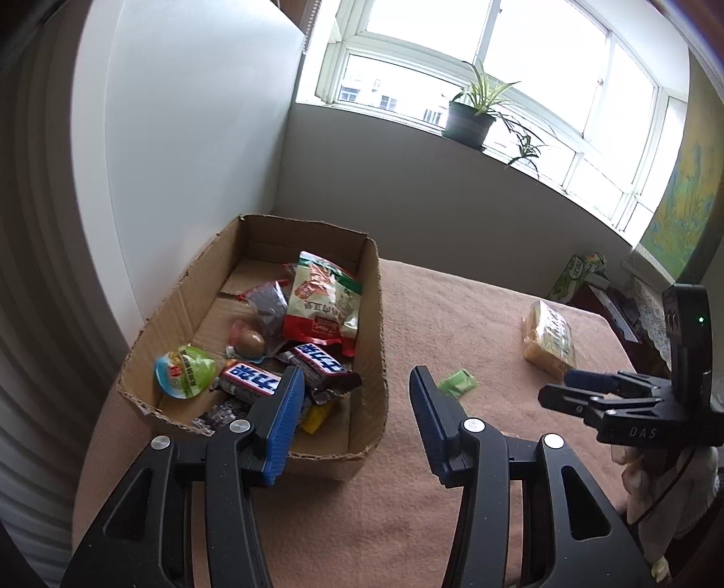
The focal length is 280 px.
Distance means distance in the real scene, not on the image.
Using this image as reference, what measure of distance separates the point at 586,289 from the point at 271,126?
3.707ft

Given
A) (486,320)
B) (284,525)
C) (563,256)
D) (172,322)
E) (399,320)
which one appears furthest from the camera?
(563,256)

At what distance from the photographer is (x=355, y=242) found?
1.062ft

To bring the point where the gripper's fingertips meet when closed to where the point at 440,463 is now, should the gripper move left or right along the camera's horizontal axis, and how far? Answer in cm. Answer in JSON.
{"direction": "right", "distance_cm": 2.5}

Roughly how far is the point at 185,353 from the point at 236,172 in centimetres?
34.9

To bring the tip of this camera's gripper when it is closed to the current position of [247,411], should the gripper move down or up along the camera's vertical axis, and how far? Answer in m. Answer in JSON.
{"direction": "down", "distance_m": 0.047}

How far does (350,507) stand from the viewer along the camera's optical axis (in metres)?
0.152

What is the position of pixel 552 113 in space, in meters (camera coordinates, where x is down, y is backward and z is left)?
(-1.102, -1.050, -1.153)

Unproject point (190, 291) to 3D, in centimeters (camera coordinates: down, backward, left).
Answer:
(-0.8, -21.2, 14.5)

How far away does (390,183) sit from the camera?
0.727 metres

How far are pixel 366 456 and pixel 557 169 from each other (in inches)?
77.29

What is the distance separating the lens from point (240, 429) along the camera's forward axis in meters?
0.074

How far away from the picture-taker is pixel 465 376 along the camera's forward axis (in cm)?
26.7

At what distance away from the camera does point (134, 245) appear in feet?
0.625

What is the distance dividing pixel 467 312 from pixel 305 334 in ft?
0.756

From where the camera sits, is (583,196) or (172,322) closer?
(172,322)

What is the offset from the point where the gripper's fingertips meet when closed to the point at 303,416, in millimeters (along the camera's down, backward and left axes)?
(47, -52, 38)

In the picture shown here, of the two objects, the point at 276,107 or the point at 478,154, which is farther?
the point at 478,154

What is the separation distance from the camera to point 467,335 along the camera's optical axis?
0.322 meters

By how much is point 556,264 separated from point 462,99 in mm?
704

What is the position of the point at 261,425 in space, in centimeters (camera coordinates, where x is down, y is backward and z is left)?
(3.9, -7.8, 3.0)

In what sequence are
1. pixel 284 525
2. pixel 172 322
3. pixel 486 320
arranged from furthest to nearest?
pixel 486 320 > pixel 172 322 > pixel 284 525

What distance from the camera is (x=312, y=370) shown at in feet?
0.647

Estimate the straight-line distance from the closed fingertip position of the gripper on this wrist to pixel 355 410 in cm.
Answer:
8.4

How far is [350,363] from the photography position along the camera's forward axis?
0.248 metres

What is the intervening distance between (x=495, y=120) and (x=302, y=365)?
0.825 m

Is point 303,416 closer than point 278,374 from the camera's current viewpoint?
Yes
